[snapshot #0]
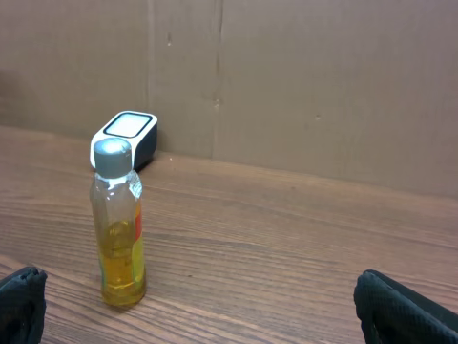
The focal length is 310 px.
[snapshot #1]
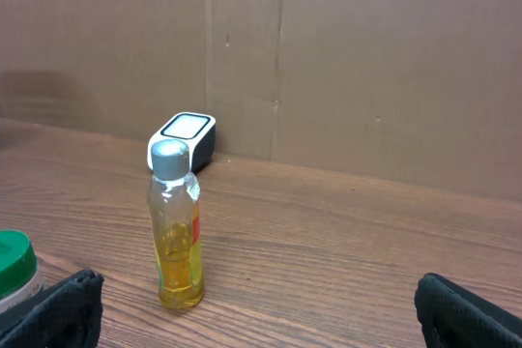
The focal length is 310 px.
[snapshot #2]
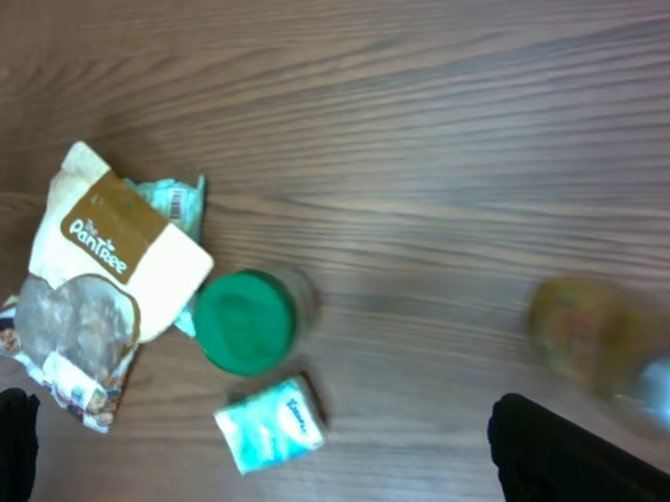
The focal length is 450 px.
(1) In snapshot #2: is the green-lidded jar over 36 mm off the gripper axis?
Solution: yep
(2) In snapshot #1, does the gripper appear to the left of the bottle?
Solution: nope
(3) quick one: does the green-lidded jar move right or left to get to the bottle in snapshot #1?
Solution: right
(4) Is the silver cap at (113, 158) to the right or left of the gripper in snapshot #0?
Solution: left
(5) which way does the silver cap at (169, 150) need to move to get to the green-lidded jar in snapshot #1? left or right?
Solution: left
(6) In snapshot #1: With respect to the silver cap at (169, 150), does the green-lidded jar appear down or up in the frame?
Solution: down
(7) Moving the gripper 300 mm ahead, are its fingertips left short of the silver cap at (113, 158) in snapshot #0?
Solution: nope
